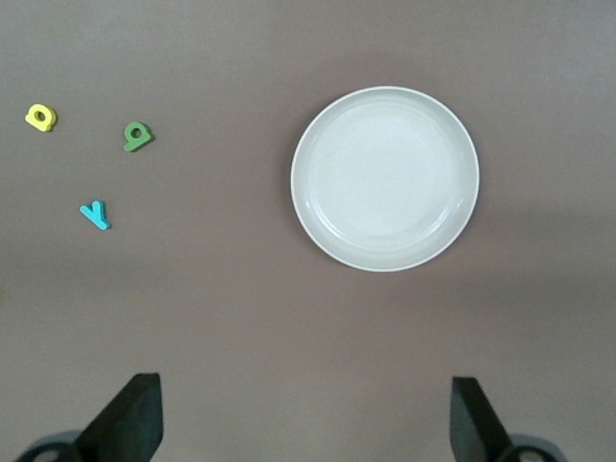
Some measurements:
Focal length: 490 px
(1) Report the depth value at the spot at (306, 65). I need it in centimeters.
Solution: 50.7 centimetres.
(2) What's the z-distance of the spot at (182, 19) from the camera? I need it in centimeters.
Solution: 50.1 centimetres.
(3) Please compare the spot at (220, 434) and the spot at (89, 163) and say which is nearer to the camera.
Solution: The spot at (89, 163).
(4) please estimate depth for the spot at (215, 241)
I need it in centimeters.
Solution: 56.6 centimetres.
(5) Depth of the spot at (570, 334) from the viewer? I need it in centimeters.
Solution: 57.1 centimetres.
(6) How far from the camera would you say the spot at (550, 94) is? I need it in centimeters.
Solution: 49.9 centimetres.
